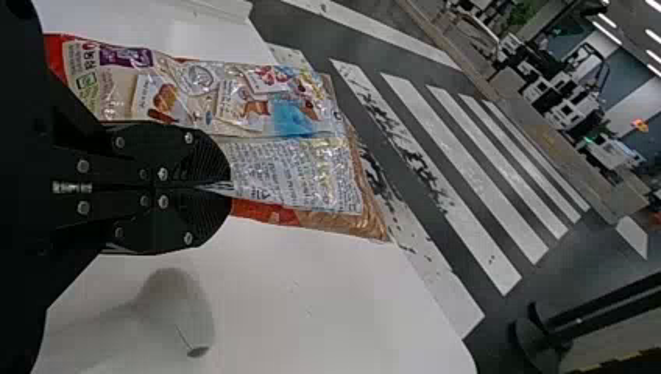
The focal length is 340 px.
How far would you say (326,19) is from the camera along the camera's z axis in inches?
140.94

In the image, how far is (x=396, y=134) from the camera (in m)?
2.731

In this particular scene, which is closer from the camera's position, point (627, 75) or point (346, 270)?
point (346, 270)

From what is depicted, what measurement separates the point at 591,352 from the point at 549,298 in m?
0.648

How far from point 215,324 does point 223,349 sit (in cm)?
2.3

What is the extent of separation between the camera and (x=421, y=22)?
6571 mm

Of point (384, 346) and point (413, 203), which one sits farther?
point (413, 203)

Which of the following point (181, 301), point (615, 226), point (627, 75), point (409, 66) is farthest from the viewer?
point (627, 75)

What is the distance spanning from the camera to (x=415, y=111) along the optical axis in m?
3.334

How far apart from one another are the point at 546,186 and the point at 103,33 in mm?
4992

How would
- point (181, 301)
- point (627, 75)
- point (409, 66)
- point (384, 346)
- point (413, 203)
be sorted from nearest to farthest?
1. point (181, 301)
2. point (384, 346)
3. point (413, 203)
4. point (409, 66)
5. point (627, 75)

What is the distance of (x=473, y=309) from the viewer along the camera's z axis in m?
1.846

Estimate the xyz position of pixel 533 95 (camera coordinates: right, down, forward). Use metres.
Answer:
(4.640, -2.106, 7.877)

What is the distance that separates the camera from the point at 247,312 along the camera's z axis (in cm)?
33.8

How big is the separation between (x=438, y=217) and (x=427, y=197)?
170 mm

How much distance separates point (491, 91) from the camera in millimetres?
5933

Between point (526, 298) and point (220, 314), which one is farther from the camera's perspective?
point (526, 298)

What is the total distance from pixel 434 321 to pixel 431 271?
4.749 ft

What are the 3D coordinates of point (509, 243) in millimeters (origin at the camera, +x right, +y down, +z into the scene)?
(1355, 457, 2637)

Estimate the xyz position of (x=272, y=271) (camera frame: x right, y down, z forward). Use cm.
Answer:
(-7.2, 9.8, 38.4)

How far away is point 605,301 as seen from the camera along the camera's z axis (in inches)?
77.31

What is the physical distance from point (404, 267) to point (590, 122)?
32.634 feet

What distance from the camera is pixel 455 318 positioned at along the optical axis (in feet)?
5.629
